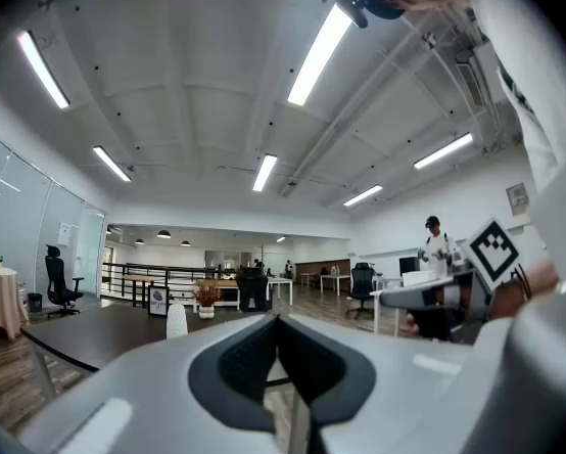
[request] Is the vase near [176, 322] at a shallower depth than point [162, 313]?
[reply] yes
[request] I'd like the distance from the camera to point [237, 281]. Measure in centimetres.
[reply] The depth is 222.9 cm.
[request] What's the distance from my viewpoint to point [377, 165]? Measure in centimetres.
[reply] Roughly 330.8 cm.
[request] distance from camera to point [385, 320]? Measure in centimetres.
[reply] Estimated at 232.1 cm.
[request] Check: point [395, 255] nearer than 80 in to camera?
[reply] no
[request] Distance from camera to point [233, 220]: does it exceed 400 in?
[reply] no
